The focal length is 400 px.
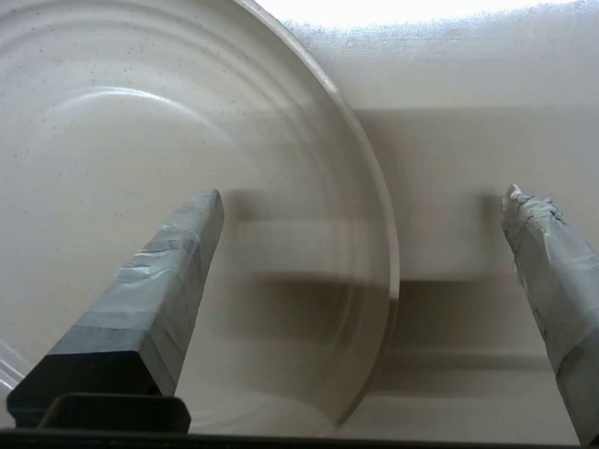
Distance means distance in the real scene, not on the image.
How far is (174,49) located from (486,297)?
5.92 inches

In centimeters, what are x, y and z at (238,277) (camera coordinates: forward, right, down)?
(16.6, -2.4, 2.2)

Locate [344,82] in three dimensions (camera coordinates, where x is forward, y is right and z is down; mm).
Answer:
(139, 16, -50)

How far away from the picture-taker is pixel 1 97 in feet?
0.500

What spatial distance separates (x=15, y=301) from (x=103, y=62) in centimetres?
9.3

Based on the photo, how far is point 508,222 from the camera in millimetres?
110

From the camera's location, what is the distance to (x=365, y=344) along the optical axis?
0.509 ft

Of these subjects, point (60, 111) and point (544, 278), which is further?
point (60, 111)

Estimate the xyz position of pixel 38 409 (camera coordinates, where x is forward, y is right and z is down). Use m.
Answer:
(0.067, -0.041, 0.030)

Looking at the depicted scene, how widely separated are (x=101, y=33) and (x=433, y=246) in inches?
5.58

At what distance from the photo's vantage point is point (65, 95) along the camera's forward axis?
0.495 feet

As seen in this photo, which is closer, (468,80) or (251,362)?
(468,80)

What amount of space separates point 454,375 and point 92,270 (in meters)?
0.153

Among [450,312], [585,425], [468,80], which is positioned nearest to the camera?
[585,425]

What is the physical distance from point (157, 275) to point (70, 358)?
0.023 m

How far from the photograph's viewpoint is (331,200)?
15.1 centimetres

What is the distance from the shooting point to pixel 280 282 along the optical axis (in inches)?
6.45

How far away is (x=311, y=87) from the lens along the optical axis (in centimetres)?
14.0

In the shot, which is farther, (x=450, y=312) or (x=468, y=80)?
(x=450, y=312)

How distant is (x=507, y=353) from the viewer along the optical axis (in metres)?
0.163

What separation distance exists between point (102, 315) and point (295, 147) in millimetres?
89

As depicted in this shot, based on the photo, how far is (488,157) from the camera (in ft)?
0.458

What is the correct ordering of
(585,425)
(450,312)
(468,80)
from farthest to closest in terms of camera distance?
(450,312), (468,80), (585,425)
